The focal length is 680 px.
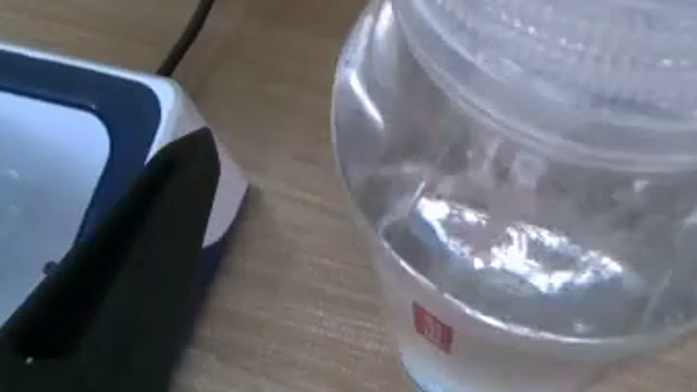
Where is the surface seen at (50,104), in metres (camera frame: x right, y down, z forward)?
(-0.087, -0.027, 0.208)

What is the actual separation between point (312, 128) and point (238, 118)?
0.101 feet

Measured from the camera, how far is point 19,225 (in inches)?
7.75

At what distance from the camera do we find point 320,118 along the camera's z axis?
10.87 inches

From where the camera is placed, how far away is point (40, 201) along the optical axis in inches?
7.83

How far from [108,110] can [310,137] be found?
0.091 m

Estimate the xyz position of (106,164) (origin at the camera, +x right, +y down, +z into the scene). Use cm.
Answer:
(-6.6, -0.9, 19.5)

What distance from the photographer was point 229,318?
0.812 ft

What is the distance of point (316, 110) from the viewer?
27.7 cm

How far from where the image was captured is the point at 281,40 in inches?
11.59

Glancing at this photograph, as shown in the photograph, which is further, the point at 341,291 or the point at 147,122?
the point at 341,291

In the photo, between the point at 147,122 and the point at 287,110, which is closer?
the point at 147,122

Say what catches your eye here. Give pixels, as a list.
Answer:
- bottle (592, 244)

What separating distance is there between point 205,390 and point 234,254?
49mm

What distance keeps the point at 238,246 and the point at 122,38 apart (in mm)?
118

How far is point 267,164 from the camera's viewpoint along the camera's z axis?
0.270 meters

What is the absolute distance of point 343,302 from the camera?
248 mm
